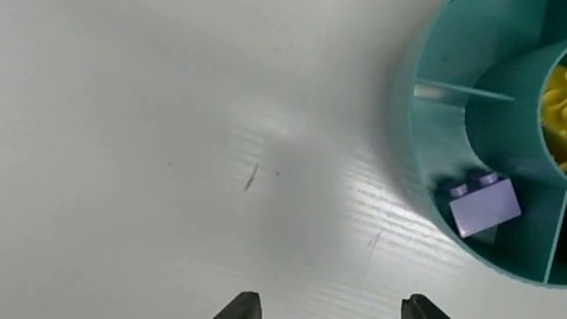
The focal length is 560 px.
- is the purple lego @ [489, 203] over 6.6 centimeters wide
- No
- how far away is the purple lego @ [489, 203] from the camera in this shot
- 26.8 centimeters
